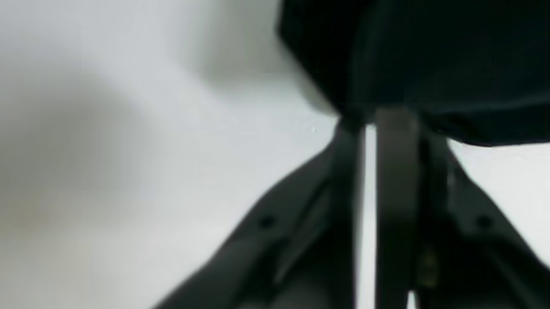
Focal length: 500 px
Q1. Is the spot at pixel x=117, y=38 out past 40 centimeters from the camera? True or false?
A1. False.

Q2. What is the direct line distance between the spot at pixel x=265, y=47 and the spot at pixel x=134, y=128? (Unit: cm)
A2. That's roughly 7.7 centimeters.

Q3. In three-dimensional space, how far apart are the spot at pixel x=69, y=143 and the spot at pixel x=200, y=67? (Unit: cm)
A3. 7.1 centimeters or so.

Q4. The spot at pixel x=13, y=294 to the spot at pixel x=117, y=38, how far? (Unit: cm)
A4. Roughly 12.9 centimeters.

